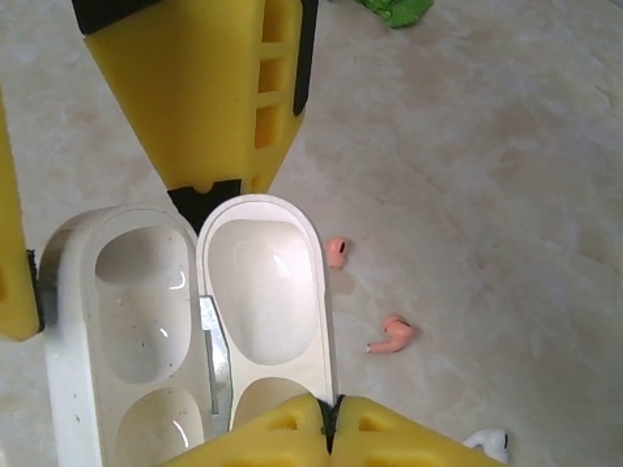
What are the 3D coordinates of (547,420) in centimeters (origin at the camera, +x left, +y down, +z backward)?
(-14.5, 11.5, -30.8)

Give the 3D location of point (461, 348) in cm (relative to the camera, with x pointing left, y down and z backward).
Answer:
(-9.8, 7.6, -33.3)

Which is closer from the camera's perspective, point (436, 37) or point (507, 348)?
point (507, 348)

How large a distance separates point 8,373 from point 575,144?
1.486 ft

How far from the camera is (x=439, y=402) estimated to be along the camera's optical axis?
1.034 feet

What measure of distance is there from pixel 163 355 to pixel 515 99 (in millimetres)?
434

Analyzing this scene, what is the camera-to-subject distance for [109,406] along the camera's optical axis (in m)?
0.08

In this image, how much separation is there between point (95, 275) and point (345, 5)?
49.5 cm

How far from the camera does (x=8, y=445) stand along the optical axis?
1.003 ft

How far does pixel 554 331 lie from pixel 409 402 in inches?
4.38

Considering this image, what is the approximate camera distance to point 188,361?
0.308ft

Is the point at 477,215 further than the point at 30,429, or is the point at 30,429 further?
the point at 477,215

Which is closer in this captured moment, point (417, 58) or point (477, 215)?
point (477, 215)

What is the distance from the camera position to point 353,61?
0.47 meters

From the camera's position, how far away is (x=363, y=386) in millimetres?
321

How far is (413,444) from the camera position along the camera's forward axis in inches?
2.80

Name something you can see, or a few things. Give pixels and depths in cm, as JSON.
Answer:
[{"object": "beige table", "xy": [564, 175], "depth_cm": 40.5}]

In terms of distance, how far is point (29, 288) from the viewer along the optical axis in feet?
0.26
